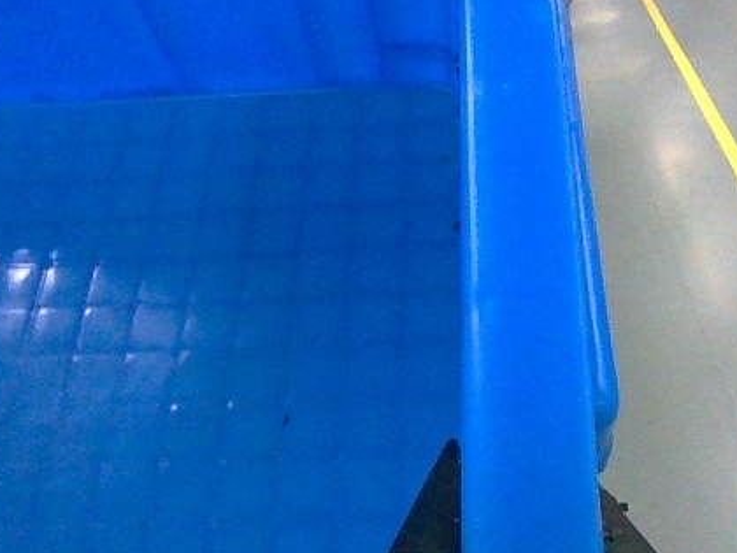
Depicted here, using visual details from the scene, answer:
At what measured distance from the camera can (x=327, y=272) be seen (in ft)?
0.921

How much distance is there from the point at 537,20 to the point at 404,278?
16.8 centimetres

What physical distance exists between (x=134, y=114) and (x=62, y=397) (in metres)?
0.132

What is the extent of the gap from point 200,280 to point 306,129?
8.0cm

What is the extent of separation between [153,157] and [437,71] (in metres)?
0.129

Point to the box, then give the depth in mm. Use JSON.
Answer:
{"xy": [123, 381], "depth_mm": 272}

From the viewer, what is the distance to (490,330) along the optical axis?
0.277ft

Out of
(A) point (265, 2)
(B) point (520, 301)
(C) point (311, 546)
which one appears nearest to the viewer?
(B) point (520, 301)

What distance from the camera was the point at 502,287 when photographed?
0.286 ft

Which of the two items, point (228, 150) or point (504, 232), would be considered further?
point (228, 150)

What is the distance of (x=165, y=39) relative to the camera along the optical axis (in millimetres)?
302

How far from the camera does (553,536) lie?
7.1cm

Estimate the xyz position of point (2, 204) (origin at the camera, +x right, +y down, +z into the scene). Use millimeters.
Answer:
(-157, -31, 320)

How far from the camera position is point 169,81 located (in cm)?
32.5

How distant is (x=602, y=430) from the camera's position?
96 millimetres

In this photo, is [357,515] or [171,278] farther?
[171,278]

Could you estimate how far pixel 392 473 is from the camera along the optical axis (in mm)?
238

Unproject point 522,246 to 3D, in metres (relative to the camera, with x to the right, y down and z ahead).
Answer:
(0.020, -0.004, 0.090)
